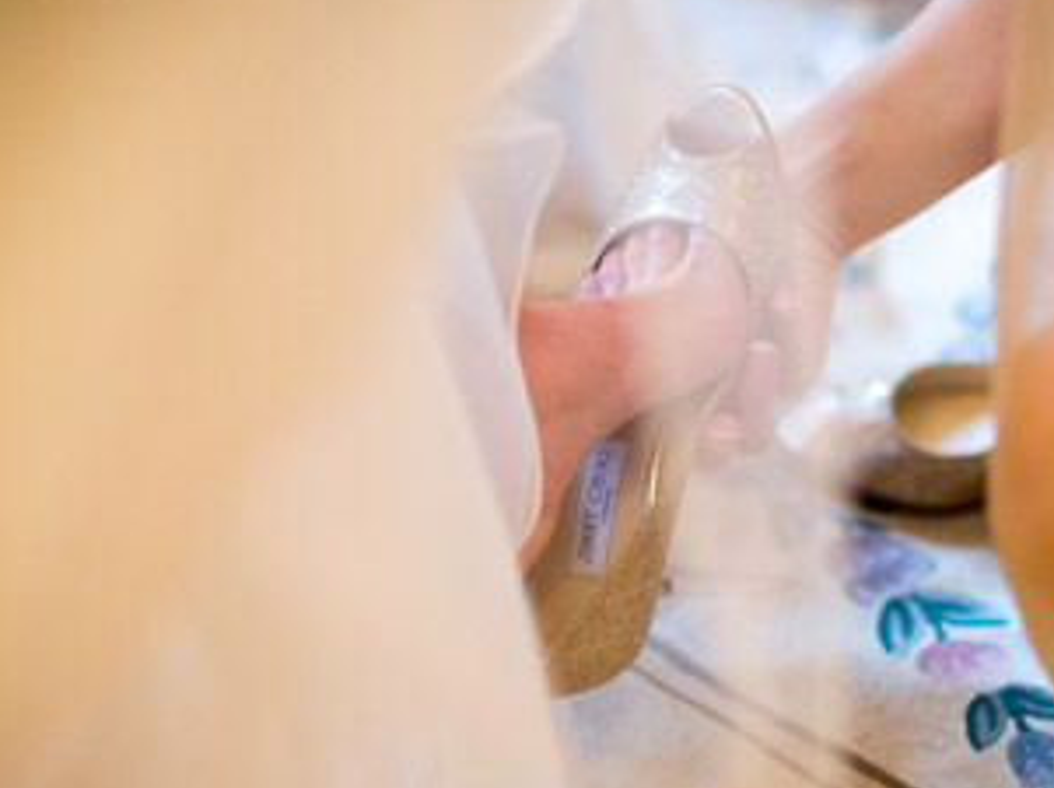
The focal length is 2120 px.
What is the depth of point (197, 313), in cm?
51.0
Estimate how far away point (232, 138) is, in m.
0.508
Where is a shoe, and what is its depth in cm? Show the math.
Location: (660, 446)
Edge pixels: (569, 691), (744, 96)
Apparent span = √((744 - 569)² + (691 - 96)²) = 620 px
Actual span ≈ 22.0 cm
Depth = focal length · actual span / apparent span = 2120 · 22.0 / 620 = 75.2 cm
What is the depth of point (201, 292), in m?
0.510
